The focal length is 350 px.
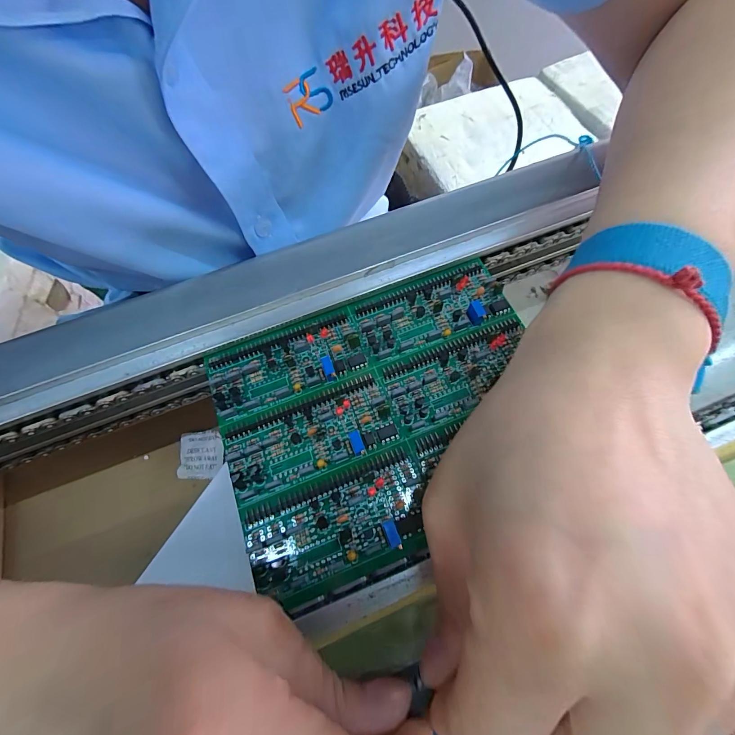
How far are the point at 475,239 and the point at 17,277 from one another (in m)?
0.71

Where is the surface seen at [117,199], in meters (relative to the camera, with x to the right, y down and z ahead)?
(-0.114, -0.076, 0.158)

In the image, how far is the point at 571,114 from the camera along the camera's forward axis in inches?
23.78

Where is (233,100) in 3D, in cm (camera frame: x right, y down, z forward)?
(-6.2, -12.4, 16.2)

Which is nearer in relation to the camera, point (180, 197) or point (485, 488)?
point (485, 488)

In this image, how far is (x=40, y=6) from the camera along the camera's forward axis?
115 mm

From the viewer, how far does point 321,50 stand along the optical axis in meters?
0.17

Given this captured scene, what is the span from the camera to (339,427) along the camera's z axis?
0.17m

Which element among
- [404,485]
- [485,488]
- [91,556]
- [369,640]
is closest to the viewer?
[485,488]

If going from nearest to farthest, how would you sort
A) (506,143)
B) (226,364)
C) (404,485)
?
(404,485) < (226,364) < (506,143)

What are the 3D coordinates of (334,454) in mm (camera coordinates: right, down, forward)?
(-16, 41, 164)

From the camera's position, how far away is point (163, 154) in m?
0.16

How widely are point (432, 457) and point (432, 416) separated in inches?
0.78

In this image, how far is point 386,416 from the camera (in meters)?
0.17

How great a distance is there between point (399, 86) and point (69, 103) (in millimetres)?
141

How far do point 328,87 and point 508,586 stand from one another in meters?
0.22

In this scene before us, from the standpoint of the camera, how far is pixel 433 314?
0.19 m

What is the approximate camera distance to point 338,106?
18.0 cm

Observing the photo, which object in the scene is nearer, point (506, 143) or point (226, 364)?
point (226, 364)

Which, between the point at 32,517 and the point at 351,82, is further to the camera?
the point at 32,517

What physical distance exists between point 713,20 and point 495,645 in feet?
0.78

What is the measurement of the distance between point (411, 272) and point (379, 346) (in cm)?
4.8

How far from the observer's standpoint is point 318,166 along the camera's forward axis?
0.20m
